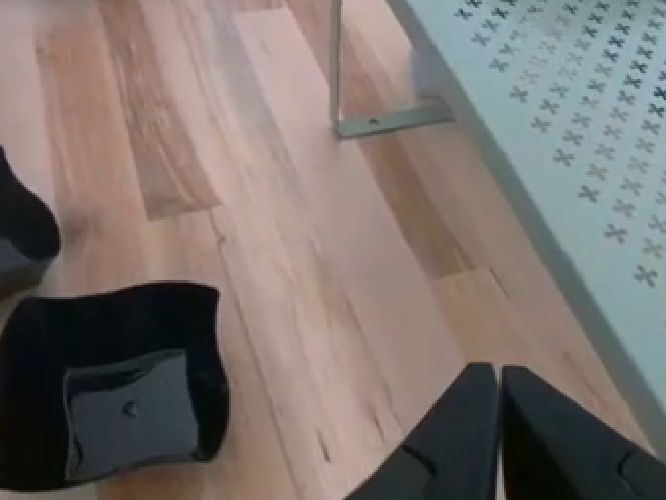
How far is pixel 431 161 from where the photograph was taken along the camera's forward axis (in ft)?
1.366

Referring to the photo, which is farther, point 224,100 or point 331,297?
point 224,100

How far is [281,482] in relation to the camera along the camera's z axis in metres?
0.286

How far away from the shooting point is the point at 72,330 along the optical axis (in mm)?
307

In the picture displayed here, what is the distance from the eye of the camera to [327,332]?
336mm

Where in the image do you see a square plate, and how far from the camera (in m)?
[110, 387], 0.312 m

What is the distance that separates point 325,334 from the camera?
335mm

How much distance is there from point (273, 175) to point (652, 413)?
29.2cm

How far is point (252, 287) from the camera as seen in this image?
353 millimetres

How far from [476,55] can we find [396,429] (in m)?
0.168

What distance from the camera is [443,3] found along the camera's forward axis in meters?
0.254

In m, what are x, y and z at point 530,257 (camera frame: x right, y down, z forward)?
(0.114, 0.004, 0.368)

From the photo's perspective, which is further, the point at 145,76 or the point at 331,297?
the point at 145,76

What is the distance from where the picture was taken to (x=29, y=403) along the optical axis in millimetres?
286

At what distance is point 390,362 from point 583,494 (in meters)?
0.266

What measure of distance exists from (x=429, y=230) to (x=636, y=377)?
0.233m

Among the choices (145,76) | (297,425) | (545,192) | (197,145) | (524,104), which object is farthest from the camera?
(145,76)

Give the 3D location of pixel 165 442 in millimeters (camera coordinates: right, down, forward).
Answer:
(-71, 83, 294)
